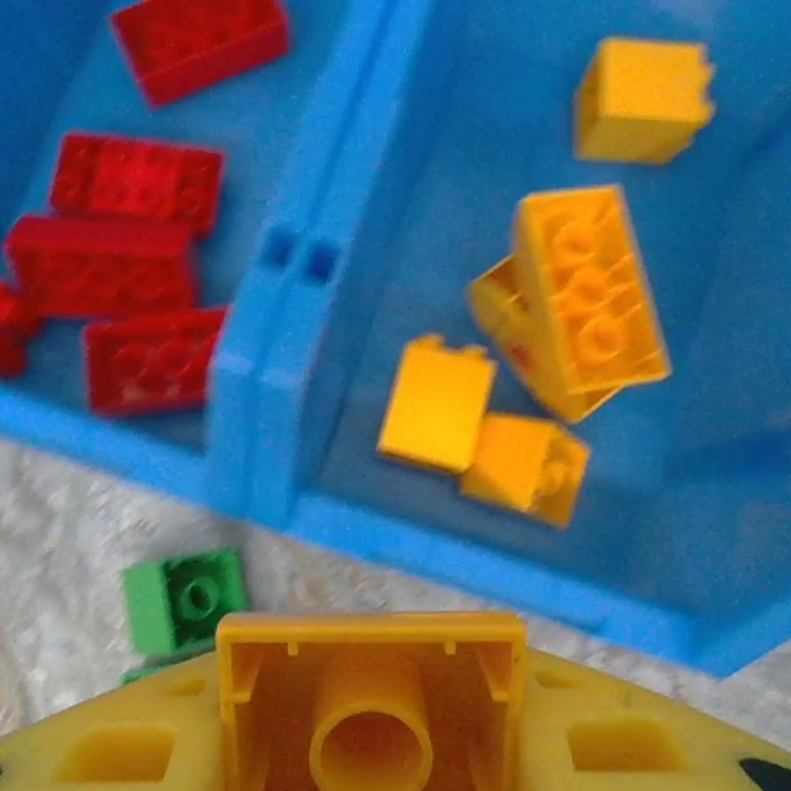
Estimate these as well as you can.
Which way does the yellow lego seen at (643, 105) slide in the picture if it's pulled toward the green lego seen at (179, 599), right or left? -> left
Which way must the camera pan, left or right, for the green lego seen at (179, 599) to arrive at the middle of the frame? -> left
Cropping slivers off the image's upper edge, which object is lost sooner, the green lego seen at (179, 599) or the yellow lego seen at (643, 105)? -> the yellow lego
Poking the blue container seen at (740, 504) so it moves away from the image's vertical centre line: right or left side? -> left
